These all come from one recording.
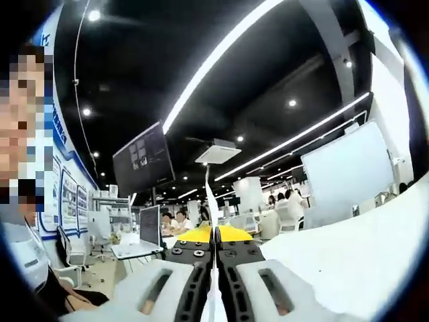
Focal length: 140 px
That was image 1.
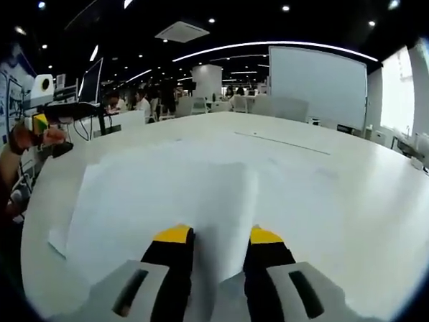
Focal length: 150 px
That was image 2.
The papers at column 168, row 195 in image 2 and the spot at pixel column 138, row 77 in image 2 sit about 6.63 meters from each other.
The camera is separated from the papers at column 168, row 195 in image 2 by 0.18 meters.
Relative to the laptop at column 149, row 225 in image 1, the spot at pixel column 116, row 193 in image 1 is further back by 3.09 meters.
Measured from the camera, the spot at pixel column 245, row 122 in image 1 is 3.11 meters away.
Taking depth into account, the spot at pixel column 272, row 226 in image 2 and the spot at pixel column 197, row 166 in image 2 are 0.16 meters apart.
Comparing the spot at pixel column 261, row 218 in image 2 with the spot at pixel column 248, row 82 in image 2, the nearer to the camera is the spot at pixel column 261, row 218 in image 2.
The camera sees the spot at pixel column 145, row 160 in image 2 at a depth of 0.28 meters.
